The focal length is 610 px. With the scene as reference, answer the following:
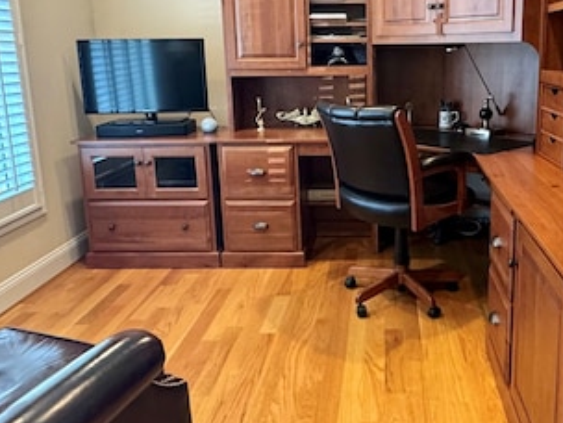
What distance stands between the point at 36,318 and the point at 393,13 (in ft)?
8.35

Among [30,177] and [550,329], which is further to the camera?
[30,177]

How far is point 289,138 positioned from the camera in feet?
11.9

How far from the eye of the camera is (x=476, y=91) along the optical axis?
3843 millimetres

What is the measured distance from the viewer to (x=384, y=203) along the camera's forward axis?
282 centimetres

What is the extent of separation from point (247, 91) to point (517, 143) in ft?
5.87

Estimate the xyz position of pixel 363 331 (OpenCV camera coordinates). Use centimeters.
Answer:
(38, 55, 283)

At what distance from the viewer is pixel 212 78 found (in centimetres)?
414

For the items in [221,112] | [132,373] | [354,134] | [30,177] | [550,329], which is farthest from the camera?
[221,112]

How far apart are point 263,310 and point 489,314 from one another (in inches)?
45.0

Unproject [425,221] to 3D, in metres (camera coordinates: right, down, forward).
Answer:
(0.65, 0.05, 2.74)

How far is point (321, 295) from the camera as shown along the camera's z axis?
10.7 ft

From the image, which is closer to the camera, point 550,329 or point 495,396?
point 550,329

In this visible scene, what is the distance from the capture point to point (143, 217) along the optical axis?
12.3 feet

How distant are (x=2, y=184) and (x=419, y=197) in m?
2.12

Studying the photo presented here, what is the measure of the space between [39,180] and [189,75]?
109 cm

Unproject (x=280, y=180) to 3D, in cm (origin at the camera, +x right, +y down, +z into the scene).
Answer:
(0, -18, 360)

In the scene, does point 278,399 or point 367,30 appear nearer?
point 278,399

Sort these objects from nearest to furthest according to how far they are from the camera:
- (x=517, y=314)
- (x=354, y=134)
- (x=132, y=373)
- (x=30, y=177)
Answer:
(x=132, y=373) → (x=517, y=314) → (x=354, y=134) → (x=30, y=177)

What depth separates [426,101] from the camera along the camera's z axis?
4004 millimetres

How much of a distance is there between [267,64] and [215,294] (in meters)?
1.44

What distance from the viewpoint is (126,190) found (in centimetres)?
372

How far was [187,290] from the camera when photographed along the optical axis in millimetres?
3429
